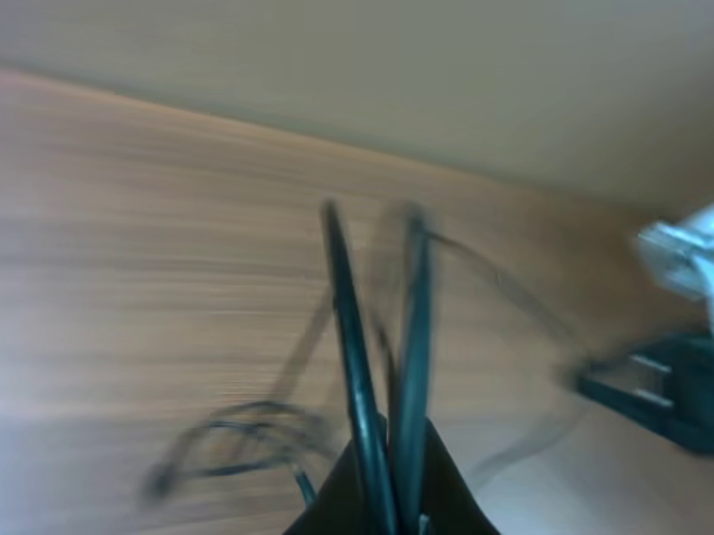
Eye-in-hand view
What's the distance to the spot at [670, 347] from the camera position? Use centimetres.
I'd estimate 26.2 centimetres.

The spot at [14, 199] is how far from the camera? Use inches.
18.7 inches from the camera.

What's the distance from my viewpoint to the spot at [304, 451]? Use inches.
Approximately 17.3 inches.

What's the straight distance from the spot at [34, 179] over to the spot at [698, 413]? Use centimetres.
Straight line: 57.6 centimetres.

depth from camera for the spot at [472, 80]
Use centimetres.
Maybe 64.2 centimetres.

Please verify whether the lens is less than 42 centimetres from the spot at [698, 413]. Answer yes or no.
Yes.

